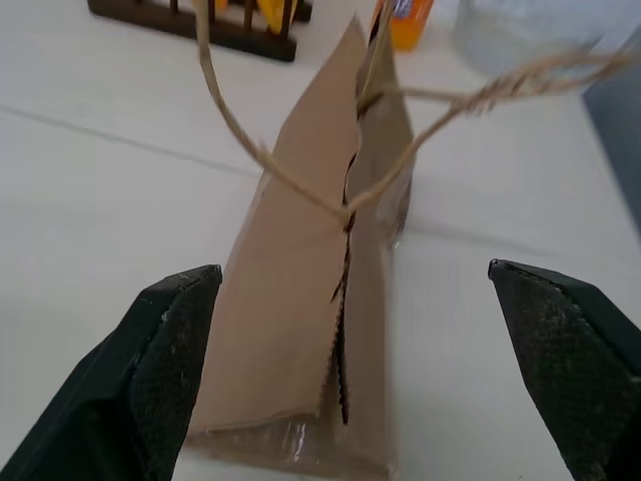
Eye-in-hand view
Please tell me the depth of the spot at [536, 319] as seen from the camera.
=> 8.2 cm
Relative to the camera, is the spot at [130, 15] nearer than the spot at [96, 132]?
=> No
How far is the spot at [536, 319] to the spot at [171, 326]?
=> 7.3 cm
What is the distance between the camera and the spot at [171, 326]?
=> 7.1 cm
